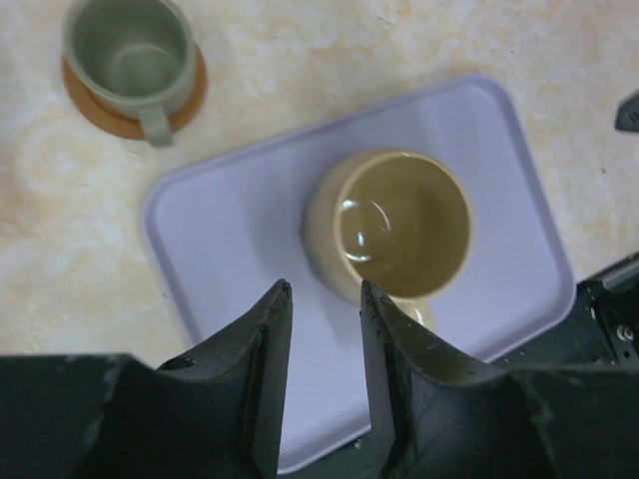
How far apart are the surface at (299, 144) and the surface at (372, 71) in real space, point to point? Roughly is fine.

3 inches.

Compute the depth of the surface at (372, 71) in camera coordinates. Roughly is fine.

12 inches.

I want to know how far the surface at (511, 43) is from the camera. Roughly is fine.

13 inches.

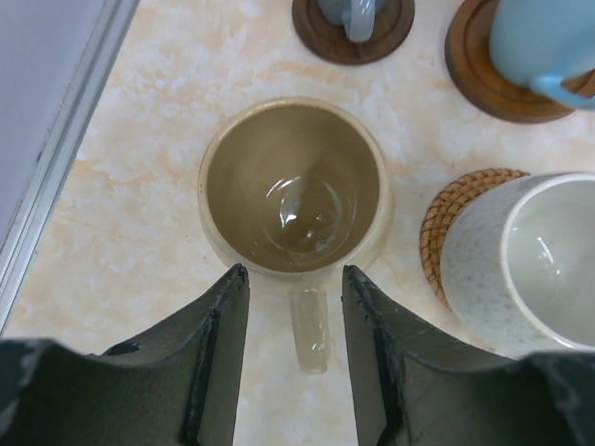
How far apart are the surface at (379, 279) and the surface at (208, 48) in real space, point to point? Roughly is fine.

8 inches.

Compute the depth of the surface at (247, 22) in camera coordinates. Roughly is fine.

12 inches.

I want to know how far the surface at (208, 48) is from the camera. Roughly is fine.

12 inches.

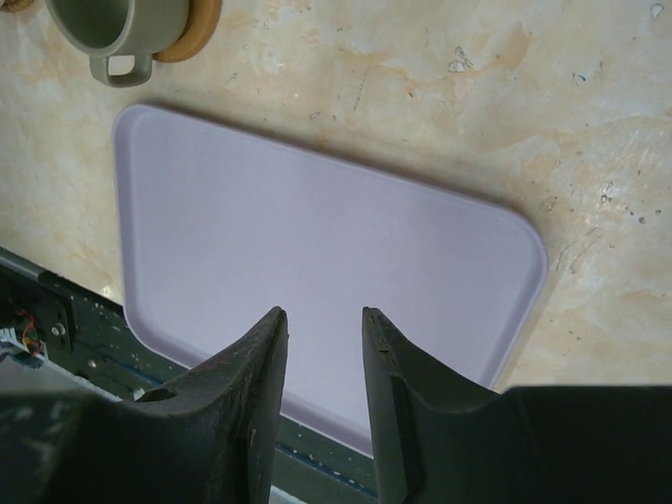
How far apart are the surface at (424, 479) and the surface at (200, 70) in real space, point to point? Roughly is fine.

11 inches.

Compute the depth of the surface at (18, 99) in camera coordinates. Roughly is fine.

13 inches.

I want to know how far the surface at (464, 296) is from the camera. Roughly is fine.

10 inches.

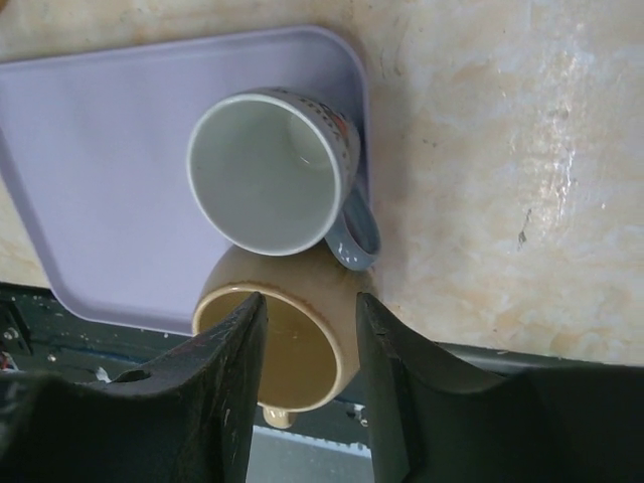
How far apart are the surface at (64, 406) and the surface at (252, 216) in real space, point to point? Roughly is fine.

6 inches.

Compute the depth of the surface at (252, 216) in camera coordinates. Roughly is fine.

7 inches.

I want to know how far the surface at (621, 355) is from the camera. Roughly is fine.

10 inches.

